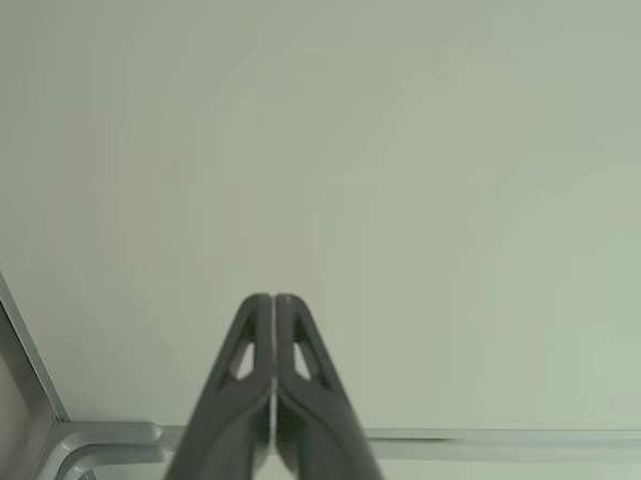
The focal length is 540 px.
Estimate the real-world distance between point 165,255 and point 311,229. ~7.4 in
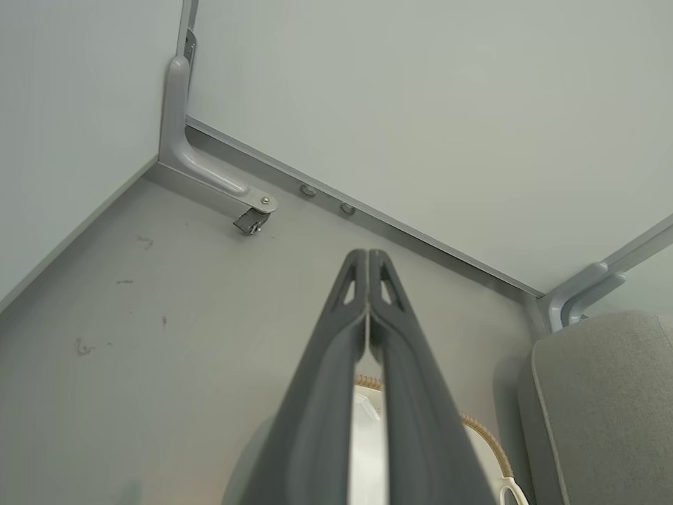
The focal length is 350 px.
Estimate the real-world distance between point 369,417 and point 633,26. ~26.0 in
